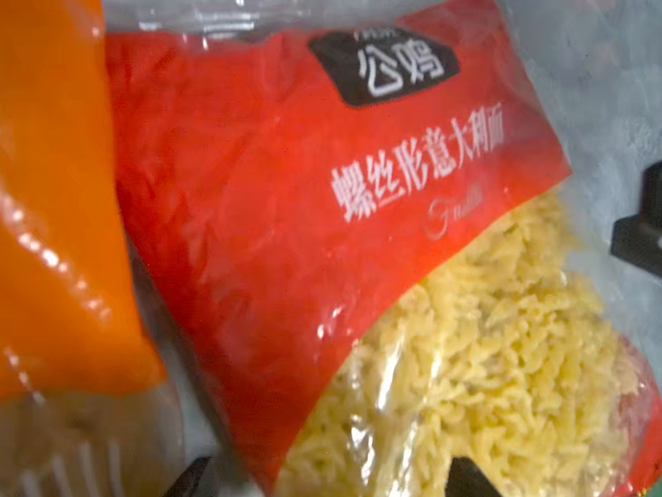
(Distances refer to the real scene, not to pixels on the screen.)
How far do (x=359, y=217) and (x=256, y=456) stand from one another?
66mm

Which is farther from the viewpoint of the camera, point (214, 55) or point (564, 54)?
point (564, 54)

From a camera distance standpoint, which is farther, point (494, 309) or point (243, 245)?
point (494, 309)

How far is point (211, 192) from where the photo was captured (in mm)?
92

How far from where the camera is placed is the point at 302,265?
0.319 feet

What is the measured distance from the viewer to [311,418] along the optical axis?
3.90 inches

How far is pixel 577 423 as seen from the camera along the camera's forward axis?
13.6 cm

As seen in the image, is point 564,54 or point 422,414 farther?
point 564,54

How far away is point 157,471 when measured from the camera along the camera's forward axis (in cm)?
9.5

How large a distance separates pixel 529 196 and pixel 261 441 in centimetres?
12.4

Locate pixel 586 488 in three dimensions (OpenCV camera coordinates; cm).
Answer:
(9.4, 8.3, 13.4)

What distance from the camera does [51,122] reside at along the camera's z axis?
0.070m

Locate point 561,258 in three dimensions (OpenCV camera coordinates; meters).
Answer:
(0.094, 0.004, 0.152)

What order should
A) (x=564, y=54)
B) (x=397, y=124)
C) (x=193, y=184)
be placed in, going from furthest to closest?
(x=564, y=54) → (x=397, y=124) → (x=193, y=184)

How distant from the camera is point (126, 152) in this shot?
0.089 m

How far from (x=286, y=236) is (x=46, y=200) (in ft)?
0.158

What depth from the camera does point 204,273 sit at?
0.093 meters

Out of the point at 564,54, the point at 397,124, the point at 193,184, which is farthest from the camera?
the point at 564,54

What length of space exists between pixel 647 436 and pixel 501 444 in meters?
0.091

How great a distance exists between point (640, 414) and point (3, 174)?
222 millimetres

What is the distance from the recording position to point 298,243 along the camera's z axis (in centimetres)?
9.7

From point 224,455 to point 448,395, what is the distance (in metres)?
0.071

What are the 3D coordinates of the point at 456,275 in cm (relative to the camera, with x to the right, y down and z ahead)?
(4.1, 0.9, 12.3)
